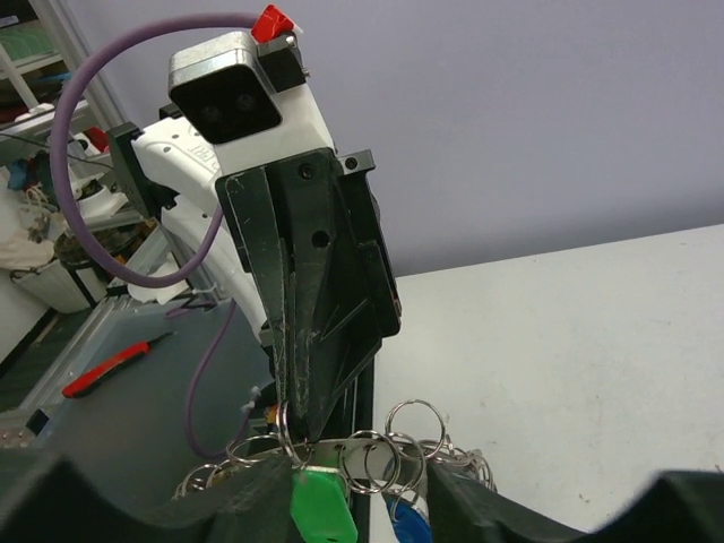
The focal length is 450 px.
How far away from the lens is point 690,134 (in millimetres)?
652

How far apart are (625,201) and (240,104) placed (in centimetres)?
71.2

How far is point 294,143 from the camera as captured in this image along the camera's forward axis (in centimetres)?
21.7

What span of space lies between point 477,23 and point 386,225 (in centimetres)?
33.2

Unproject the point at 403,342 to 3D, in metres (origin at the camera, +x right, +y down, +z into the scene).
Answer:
(0.064, 0.107, 0.661)

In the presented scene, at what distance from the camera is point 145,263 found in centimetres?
108.9

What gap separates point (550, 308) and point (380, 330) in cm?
49.6

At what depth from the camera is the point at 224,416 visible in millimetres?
621

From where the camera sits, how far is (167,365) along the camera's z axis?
29.28 inches

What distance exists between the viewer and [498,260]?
76.1cm

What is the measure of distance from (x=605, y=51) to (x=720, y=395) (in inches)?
17.72

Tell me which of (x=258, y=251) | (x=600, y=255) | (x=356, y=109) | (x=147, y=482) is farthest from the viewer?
(x=600, y=255)

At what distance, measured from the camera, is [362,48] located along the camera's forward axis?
1.999 ft

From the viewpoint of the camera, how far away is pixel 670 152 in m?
0.670

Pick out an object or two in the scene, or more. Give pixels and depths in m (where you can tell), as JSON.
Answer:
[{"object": "green key", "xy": [318, 502], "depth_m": 0.151}, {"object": "blue key", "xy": [407, 524]}]

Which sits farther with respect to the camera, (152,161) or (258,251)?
(152,161)

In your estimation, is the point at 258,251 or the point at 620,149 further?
the point at 620,149

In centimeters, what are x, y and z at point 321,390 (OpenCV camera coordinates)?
(-1.4, 4.5, 16.7)
